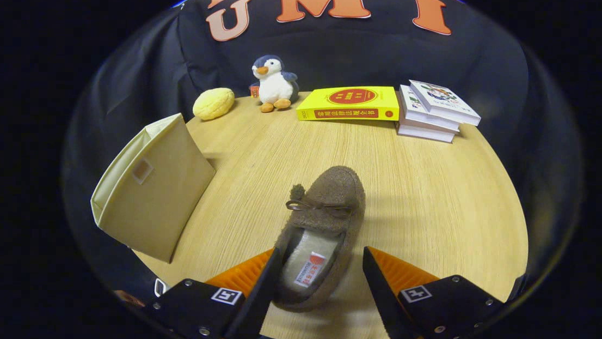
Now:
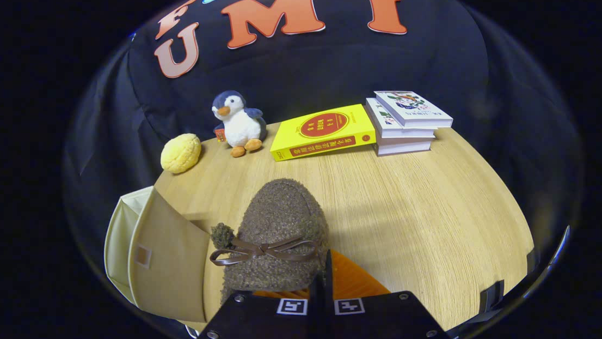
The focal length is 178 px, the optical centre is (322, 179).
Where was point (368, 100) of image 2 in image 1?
[402, 86]
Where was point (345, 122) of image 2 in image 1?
[372, 97]
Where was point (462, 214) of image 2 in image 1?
[467, 206]
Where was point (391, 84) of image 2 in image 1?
[426, 76]
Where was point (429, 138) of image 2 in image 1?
[452, 131]
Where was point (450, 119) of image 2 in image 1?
[478, 117]
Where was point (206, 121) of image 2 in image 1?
[244, 82]
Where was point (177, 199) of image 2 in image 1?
[199, 139]
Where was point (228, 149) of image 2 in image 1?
[259, 105]
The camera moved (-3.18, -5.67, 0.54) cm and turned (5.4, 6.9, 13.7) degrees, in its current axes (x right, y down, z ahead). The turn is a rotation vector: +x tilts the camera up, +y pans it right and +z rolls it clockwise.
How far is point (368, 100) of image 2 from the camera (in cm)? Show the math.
Match in image 1: (402, 86)
Lens distortion: too large to triangulate
Depth ~ 54.6 cm
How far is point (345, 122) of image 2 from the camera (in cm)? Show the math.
Match in image 1: (372, 97)
Lens distortion: too large to triangulate
Depth ~ 43.1 cm
